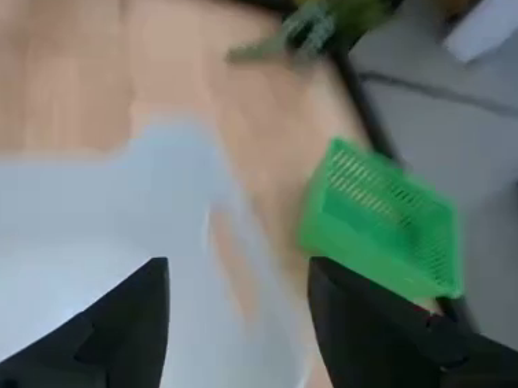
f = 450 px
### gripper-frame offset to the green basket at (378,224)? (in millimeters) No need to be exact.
182 to the right; 135 down; 334 forward

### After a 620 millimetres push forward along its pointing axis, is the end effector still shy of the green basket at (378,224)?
no

